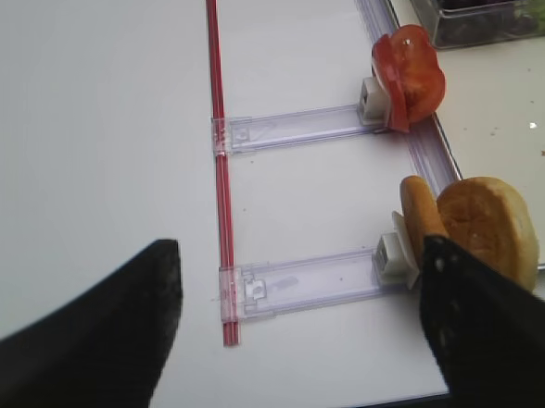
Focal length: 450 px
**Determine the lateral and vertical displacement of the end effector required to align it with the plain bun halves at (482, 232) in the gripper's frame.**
right: 11.4 centimetres, down: 7.1 centimetres

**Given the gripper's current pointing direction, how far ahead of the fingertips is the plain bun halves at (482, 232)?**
around 14.2 centimetres

